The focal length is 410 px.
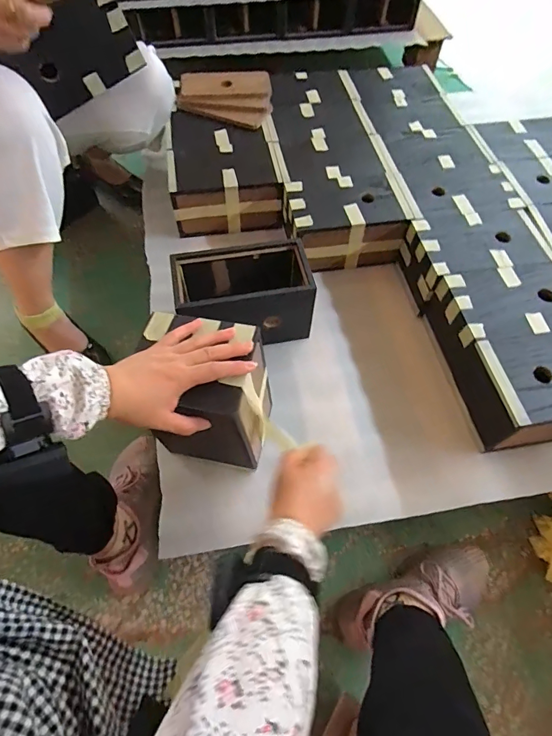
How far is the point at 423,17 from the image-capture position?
4.389ft

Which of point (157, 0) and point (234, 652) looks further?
point (157, 0)

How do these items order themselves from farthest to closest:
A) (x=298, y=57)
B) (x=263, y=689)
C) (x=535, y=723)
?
(x=298, y=57)
(x=535, y=723)
(x=263, y=689)

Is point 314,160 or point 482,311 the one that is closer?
point 482,311

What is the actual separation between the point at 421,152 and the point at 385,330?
0.395 m

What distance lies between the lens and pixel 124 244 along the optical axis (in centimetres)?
104.7

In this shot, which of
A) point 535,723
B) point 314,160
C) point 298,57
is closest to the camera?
point 535,723

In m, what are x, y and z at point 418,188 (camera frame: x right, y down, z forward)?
(0.275, -0.345, 0.780)

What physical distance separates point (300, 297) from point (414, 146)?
0.475m

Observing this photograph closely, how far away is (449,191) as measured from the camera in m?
0.769

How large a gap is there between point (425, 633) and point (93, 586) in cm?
50.6

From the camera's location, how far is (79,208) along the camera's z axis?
1105 mm

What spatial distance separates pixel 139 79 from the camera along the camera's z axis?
708 mm

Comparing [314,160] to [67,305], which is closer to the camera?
[314,160]

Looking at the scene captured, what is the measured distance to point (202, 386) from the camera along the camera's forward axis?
1.394 ft

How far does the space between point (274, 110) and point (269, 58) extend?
1.822ft

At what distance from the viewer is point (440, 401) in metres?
0.702

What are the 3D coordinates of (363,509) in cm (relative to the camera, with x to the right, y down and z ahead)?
(12.3, 19.8, 56.7)

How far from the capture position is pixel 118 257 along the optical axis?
3.350 feet

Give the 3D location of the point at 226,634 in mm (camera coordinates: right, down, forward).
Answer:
(-37, 201, 305)

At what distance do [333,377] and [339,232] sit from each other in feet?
0.857

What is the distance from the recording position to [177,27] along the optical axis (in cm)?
124.4

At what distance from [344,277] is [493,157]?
407 mm
